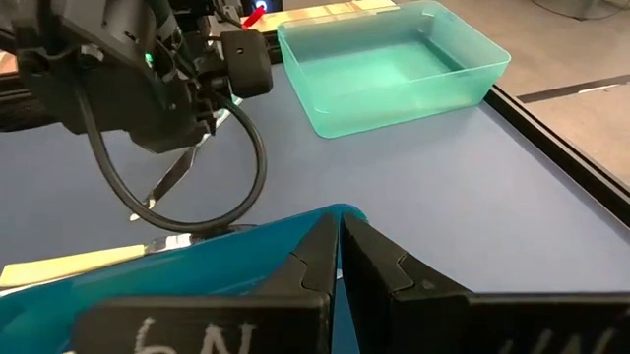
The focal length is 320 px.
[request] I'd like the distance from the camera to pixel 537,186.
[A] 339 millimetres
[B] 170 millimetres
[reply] A
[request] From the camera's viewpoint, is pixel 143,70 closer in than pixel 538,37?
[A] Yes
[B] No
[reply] A
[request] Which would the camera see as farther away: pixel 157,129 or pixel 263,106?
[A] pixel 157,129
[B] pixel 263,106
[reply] B
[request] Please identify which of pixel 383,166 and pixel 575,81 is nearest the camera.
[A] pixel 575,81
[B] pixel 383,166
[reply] B
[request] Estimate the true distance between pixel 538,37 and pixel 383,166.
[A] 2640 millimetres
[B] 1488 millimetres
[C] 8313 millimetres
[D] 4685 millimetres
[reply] A
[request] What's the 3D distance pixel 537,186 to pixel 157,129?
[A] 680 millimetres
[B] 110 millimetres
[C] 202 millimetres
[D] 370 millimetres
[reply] D
